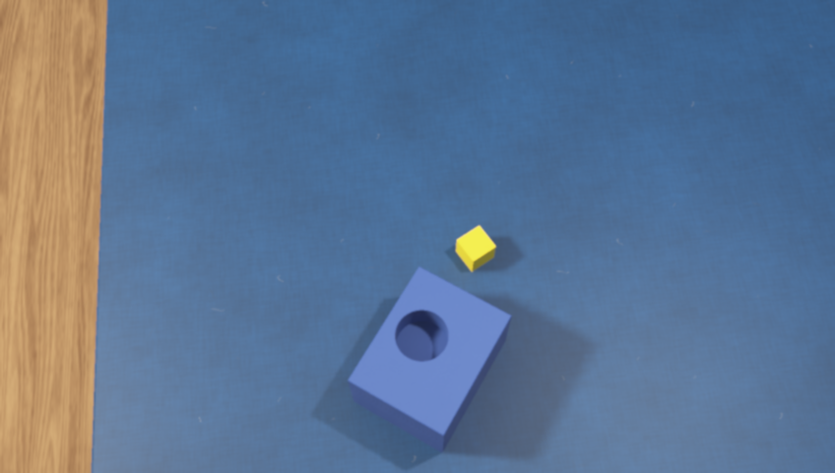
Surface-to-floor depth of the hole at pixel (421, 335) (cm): 2.3
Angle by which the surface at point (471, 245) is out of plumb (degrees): 90
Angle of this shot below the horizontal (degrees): 65
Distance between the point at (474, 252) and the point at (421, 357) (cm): 9.2
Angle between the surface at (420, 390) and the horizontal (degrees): 0
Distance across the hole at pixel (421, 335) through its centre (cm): 3.6
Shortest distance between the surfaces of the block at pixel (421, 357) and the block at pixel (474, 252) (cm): 3.5
